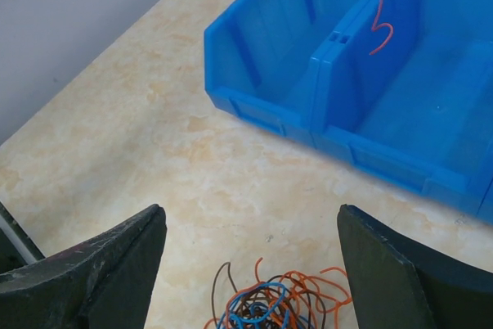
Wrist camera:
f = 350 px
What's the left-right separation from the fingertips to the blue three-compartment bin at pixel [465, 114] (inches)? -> right: 8.3 in
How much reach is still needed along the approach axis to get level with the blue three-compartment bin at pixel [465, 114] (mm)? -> 186 mm
